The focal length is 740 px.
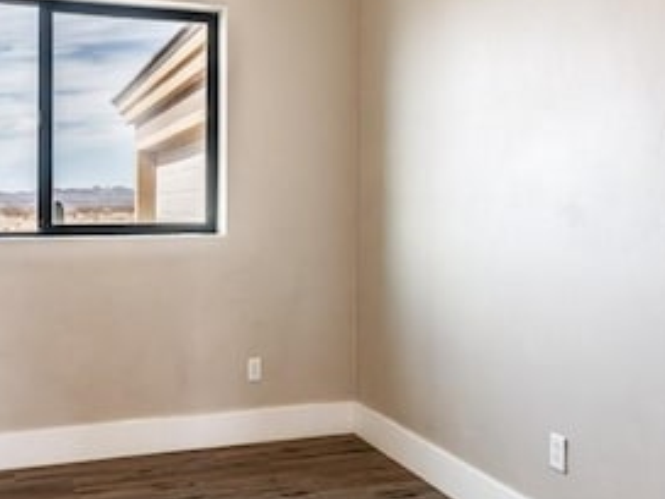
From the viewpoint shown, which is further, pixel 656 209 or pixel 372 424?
pixel 372 424

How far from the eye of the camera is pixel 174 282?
3.60 m

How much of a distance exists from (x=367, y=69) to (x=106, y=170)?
4.71 feet

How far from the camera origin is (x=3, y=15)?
325cm

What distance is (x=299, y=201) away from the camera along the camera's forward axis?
3875 mm

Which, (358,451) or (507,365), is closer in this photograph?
(507,365)

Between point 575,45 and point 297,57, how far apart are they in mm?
1633

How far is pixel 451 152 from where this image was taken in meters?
3.24

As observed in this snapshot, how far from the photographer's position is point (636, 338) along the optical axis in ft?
7.73

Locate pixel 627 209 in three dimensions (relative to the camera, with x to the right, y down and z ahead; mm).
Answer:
(868, -120, 2384)

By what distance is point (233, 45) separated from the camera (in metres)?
3.69

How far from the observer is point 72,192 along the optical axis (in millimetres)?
3416

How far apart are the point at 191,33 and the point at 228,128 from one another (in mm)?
528

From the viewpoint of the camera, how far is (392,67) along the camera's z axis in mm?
3670

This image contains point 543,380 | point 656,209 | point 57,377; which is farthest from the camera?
point 57,377

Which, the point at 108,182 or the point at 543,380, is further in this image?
the point at 108,182

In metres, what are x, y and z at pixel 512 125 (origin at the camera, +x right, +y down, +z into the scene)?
(0.65, -0.46, 2.88)

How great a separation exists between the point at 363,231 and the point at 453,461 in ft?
4.21

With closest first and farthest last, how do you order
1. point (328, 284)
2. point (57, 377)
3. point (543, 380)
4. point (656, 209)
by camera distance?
point (656, 209) → point (543, 380) → point (57, 377) → point (328, 284)

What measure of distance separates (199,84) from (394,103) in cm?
99

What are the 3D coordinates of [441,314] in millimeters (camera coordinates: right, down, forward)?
(449, 282, 3297)

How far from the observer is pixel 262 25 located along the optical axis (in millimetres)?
3763

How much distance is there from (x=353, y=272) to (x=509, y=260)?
1235mm
